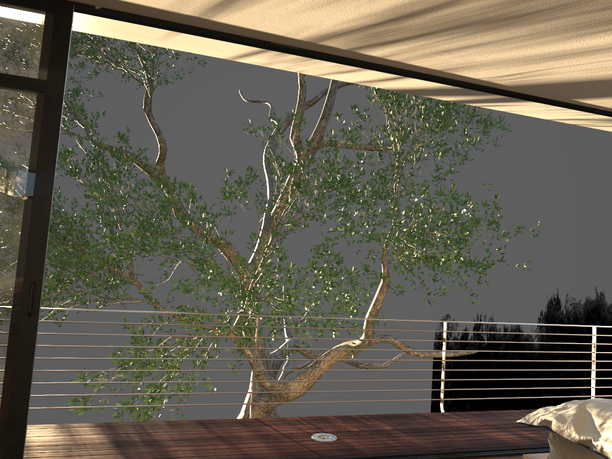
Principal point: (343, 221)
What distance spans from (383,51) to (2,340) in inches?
99.9

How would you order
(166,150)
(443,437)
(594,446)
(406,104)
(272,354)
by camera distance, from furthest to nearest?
(272,354), (166,150), (406,104), (443,437), (594,446)

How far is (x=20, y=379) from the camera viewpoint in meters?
2.63

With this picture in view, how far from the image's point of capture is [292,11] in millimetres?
2556

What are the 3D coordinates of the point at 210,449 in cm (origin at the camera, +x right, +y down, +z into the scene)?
(-82, 141, 326)

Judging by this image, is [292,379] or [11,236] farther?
[292,379]

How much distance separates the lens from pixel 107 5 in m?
2.82

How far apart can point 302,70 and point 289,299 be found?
3.90 meters

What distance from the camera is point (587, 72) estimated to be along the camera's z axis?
3022 mm

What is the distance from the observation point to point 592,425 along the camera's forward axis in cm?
246

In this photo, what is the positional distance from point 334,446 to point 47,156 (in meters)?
2.44

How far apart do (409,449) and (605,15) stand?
2774 millimetres

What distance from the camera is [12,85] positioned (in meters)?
2.70

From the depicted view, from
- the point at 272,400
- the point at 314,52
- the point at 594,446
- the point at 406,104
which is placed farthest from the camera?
the point at 272,400

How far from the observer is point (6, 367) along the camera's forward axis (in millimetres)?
2619

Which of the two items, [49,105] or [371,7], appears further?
[49,105]

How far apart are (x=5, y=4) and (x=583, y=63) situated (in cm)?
305

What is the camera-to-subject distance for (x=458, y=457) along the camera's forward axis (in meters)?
3.39

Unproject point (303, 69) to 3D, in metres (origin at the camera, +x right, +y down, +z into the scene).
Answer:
(-0.29, -1.12, 3.88)

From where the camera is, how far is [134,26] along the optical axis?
3204mm

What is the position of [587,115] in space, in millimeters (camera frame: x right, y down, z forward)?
(1992, -861, 4295)

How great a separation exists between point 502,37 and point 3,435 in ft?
10.3

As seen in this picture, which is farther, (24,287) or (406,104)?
(406,104)
